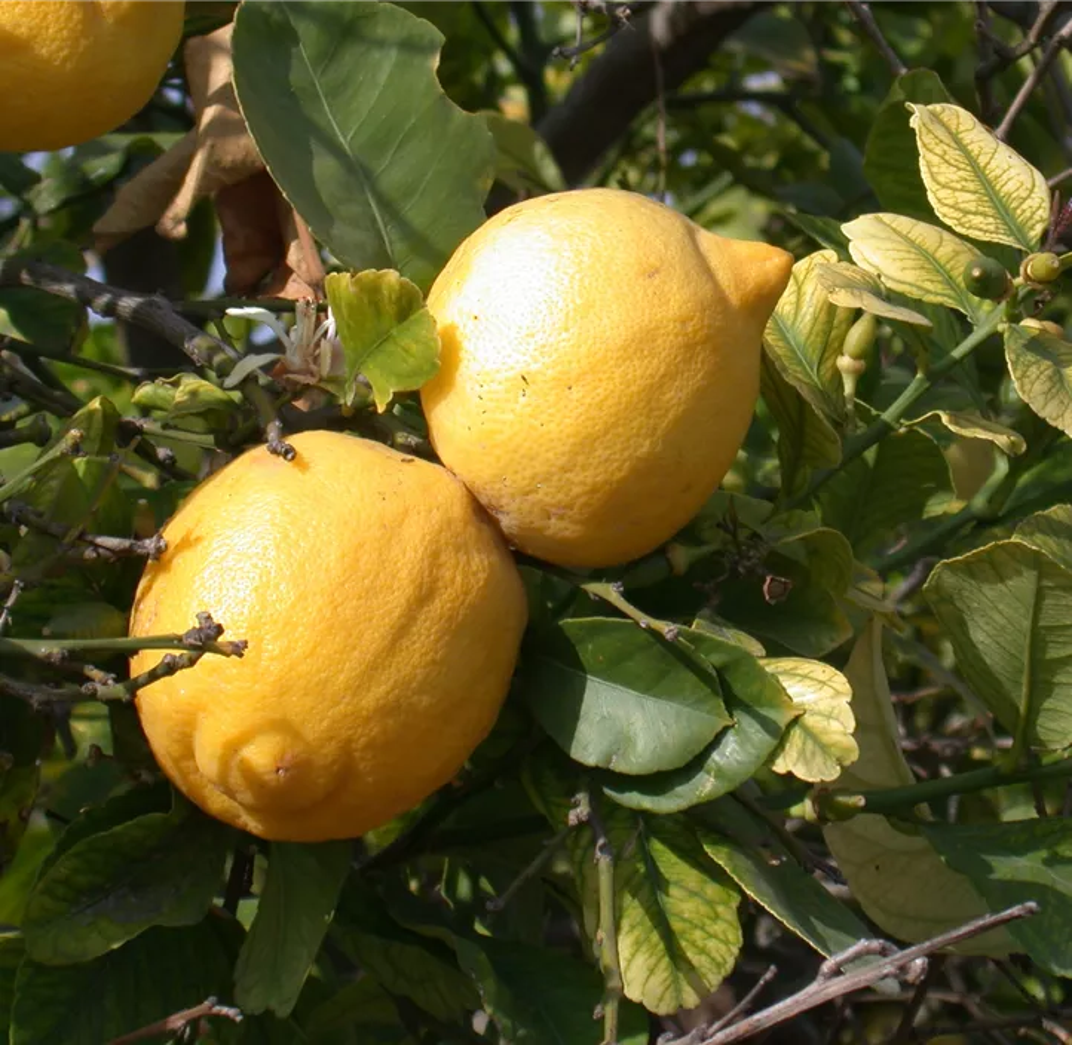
farther from lens, the green leaf at <885, 846> or the lemon at <327, 637> ... The green leaf.
the lemon at <327, 637> measured width ... 7.0 cm.
